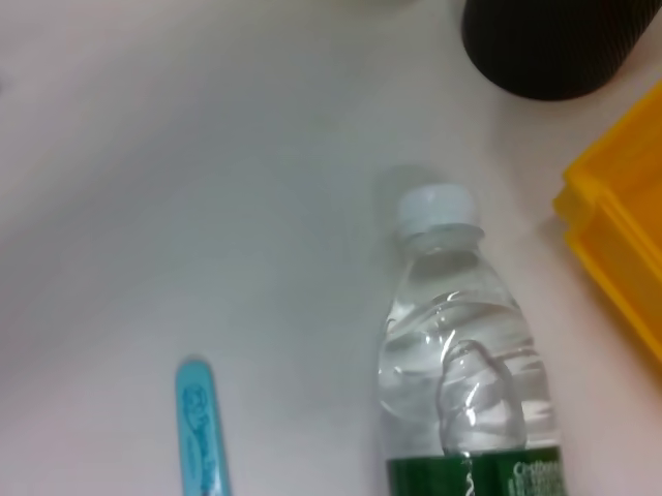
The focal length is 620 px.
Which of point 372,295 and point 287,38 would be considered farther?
point 287,38

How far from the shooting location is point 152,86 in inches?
11.94

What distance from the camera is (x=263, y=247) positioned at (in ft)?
0.91

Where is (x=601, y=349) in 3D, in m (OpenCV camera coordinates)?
(0.108, 0.041, 0.258)

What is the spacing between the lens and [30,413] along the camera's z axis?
25.5cm

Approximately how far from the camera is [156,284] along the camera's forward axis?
0.891 ft

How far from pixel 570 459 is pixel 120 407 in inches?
7.07

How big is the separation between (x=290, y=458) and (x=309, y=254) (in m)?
0.08

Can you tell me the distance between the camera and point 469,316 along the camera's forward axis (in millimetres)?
225

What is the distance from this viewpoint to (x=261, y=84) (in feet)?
0.99

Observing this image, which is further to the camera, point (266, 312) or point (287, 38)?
point (287, 38)

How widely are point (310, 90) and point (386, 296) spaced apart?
10.7cm

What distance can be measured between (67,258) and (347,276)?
12.3 cm

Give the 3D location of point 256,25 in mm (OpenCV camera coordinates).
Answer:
(-41, -111, 312)

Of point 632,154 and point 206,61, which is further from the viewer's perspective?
point 206,61

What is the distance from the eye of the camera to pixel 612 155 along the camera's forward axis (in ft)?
0.77

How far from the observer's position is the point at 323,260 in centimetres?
27.3

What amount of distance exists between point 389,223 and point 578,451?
11.9 cm

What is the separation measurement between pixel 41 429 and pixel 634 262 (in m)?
0.23

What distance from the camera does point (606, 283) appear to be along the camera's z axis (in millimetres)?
241

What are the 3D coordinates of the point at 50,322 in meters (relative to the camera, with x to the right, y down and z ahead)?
(-0.122, 0.031, 0.267)
